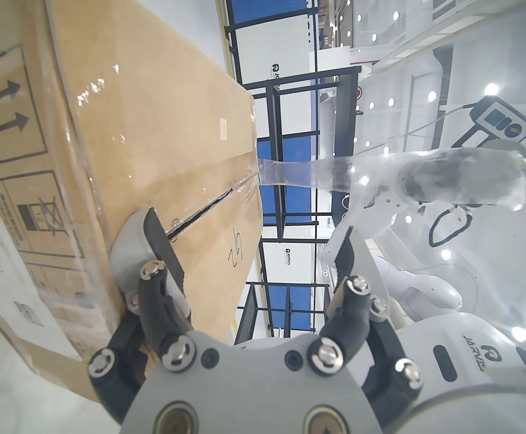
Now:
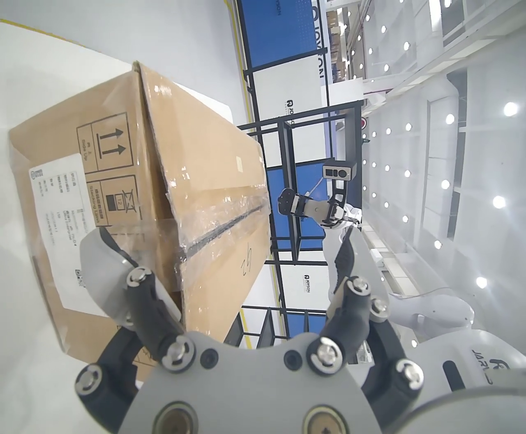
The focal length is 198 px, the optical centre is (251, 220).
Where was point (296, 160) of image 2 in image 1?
[283, 131]
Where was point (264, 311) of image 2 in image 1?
[248, 286]
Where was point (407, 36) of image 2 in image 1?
[397, 5]
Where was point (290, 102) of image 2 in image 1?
[276, 66]
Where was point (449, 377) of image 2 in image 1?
[440, 363]
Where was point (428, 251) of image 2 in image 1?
[399, 225]
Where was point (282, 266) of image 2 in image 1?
[266, 242]
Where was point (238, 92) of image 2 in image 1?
[219, 52]
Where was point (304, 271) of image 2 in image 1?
[286, 246]
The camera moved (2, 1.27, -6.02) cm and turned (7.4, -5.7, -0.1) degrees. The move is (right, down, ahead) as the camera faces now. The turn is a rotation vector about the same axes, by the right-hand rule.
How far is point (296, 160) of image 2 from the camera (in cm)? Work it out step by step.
Same point in image 1: (283, 131)
Lens distortion: small
Corrected for the turn = (283, 131) rotated by (-7.4, 5.7, 0.1) degrees = (302, 159)
Disparity in x = 302 − 296 = 6 px, too small to triangulate
Estimated depth ≈ 296.4 cm
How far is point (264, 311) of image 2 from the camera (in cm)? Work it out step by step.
Same point in image 1: (248, 286)
Lens distortion: small
Corrected for the turn = (248, 286) rotated by (-7.4, 5.7, 0.1) degrees = (268, 316)
Disparity in y = 316 − 311 = 5 px, too small to triangulate
Estimated depth ≈ 275.1 cm
